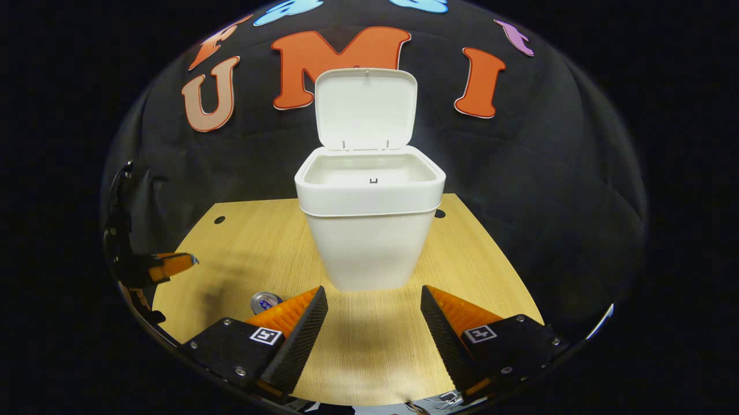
more distant: point [482, 173] or the can at [265, 301]: Point [482, 173].
front-most of point [408, 232], point [234, 282]: Point [408, 232].
point [388, 100] depth: 281 millimetres.
closer to viewer point [433, 177] vs point [373, 146]: Point [433, 177].
sensor-to-point [337, 279] distance: 324 millimetres.
dist point [433, 177] to the can at [265, 301]: 324 millimetres.
